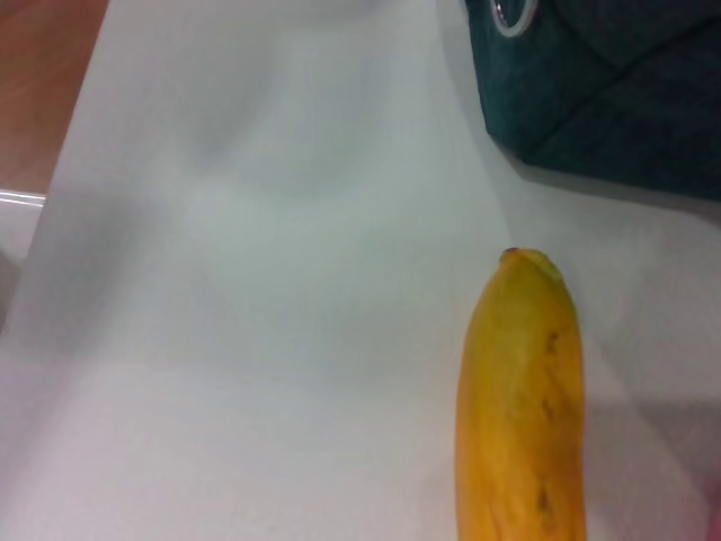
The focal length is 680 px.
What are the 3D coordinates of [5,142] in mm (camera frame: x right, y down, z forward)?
(-639, -231, 1213)

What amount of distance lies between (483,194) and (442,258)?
1.24 inches

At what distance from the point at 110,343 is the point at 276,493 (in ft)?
0.261

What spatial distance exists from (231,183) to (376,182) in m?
0.056

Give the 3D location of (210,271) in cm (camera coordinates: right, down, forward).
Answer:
(-5.9, -0.1, 25.3)

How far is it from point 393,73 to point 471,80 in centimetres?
3.2

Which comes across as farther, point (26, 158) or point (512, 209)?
point (26, 158)

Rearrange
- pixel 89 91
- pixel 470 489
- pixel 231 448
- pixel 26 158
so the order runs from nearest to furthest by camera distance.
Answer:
pixel 470 489
pixel 231 448
pixel 89 91
pixel 26 158

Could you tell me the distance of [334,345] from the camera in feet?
0.807

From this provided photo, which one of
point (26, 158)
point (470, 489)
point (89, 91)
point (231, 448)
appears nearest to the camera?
point (470, 489)

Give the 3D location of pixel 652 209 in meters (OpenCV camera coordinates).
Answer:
(0.109, -0.025, 0.265)

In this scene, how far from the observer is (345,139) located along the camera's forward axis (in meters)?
0.270

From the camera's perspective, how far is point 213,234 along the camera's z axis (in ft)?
0.845

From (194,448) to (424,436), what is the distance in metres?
0.079

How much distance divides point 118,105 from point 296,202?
0.082 meters

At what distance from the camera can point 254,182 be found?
10.40 inches

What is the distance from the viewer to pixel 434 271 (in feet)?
0.837

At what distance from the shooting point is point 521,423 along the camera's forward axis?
0.651ft

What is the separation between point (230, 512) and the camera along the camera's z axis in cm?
22.9

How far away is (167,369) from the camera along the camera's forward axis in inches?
9.55

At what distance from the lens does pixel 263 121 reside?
0.272 meters

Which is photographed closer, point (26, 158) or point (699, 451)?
point (699, 451)

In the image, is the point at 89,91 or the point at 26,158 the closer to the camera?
the point at 89,91
